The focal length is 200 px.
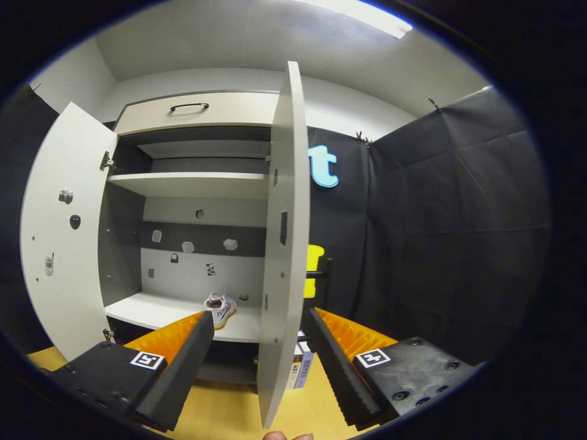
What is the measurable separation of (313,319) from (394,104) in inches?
95.41

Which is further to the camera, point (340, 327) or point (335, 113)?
point (335, 113)

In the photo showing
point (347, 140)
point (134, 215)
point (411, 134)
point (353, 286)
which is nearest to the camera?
point (134, 215)

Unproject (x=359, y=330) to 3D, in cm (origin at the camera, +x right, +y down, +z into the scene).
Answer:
(4.5, 7.6, 10.0)

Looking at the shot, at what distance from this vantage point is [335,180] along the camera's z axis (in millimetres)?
1119

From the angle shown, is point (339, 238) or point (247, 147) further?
point (339, 238)

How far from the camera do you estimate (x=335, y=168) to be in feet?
3.795

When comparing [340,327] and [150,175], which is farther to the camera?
[150,175]

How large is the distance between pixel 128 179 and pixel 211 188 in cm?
25.6

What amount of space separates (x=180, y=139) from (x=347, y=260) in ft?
3.444

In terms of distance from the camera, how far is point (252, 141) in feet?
1.815

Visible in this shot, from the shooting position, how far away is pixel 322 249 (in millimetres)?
1052

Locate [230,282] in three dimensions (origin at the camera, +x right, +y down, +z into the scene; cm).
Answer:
(-22.3, 25.9, 65.7)

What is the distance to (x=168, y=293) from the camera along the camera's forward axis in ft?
1.943

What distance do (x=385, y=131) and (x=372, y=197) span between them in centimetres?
78.7

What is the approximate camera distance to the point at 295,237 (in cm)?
17.4

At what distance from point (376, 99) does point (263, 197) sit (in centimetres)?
185.6

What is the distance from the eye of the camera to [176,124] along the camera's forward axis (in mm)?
397

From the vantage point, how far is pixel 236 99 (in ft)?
1.482

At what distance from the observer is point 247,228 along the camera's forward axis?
701mm

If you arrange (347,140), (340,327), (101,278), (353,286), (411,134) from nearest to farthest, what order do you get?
(340,327), (101,278), (411,134), (353,286), (347,140)

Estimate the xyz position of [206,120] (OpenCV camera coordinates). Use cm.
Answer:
(-21.4, -30.2, 41.9)

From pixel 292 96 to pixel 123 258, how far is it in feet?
2.285
